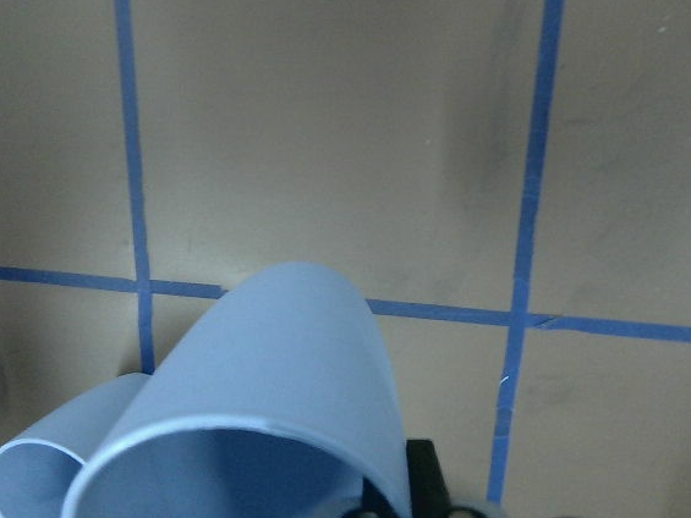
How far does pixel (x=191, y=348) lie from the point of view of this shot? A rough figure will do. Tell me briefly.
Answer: The camera is 145 mm from pixel (x=191, y=348).
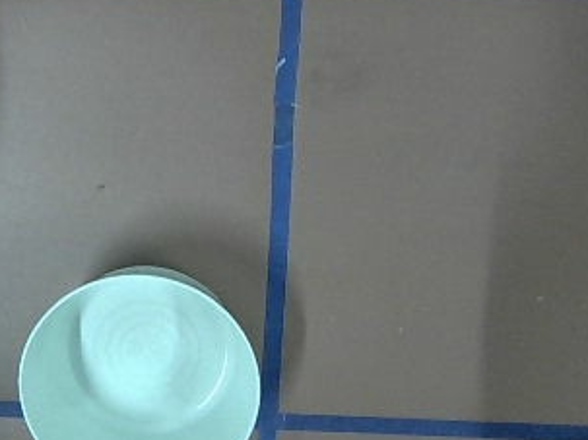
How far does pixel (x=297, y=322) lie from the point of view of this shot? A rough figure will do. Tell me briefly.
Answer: The camera is 486 mm from pixel (x=297, y=322).
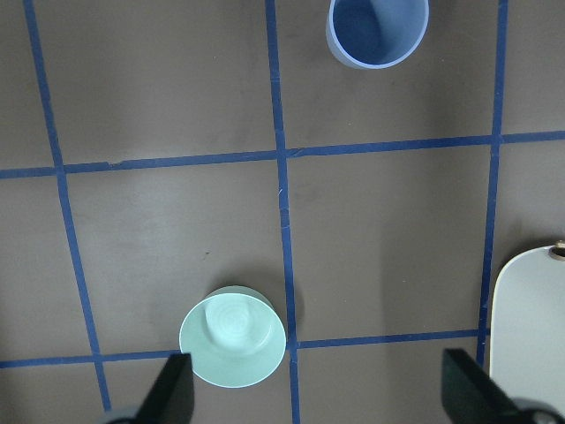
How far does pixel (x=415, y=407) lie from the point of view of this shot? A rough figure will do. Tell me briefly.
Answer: The camera is 536 mm from pixel (x=415, y=407).
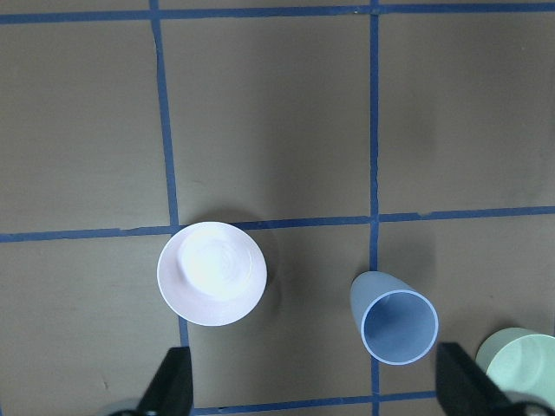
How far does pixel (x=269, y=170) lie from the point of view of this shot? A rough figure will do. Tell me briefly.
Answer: The camera is 473 mm from pixel (x=269, y=170).
